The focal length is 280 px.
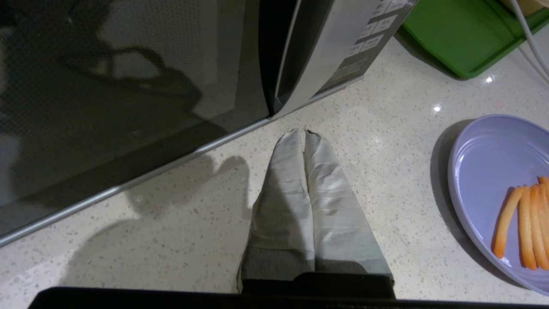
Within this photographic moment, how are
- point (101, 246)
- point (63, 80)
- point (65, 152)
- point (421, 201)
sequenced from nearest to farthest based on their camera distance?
point (63, 80) → point (65, 152) → point (101, 246) → point (421, 201)

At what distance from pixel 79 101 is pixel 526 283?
0.38 metres

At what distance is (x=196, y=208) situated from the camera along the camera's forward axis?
0.811ft

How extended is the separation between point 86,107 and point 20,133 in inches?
1.18

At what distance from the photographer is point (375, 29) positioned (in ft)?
0.73

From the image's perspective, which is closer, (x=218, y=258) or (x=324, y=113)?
(x=218, y=258)

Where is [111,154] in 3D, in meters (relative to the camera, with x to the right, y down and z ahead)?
(-0.111, -0.001, 0.187)

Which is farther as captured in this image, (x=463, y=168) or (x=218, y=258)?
(x=463, y=168)

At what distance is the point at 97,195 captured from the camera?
22.4 centimetres

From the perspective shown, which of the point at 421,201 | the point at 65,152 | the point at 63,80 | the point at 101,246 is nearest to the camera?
the point at 63,80

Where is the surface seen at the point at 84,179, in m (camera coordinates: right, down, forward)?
(-0.134, 0.017, 0.193)

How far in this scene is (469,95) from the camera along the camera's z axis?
14.93 inches

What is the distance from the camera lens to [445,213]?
294mm

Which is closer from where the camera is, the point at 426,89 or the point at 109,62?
the point at 109,62

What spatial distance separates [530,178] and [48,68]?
46.3cm

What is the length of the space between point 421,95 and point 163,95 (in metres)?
0.33

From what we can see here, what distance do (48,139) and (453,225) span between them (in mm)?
350

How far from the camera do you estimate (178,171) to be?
25.7 centimetres

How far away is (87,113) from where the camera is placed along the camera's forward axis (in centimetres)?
14.2

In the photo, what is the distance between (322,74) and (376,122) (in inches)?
6.88

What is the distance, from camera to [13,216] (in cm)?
18.5

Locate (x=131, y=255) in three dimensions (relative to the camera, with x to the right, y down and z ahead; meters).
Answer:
(-0.116, 0.081, 0.222)

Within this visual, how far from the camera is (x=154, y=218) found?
0.24 meters
